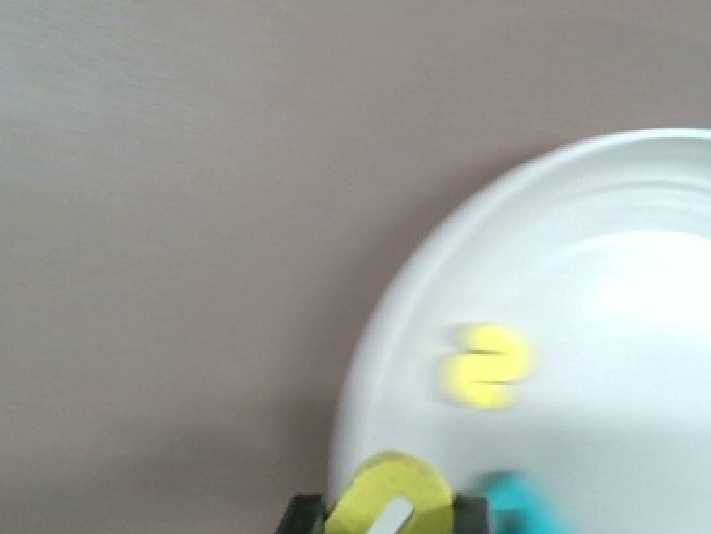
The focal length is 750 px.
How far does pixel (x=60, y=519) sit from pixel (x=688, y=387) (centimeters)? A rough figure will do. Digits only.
19
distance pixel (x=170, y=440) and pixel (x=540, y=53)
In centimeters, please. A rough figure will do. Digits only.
16
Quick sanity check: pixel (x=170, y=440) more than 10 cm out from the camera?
yes
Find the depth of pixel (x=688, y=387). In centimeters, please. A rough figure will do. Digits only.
23
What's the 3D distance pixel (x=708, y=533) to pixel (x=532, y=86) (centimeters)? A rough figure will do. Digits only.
16
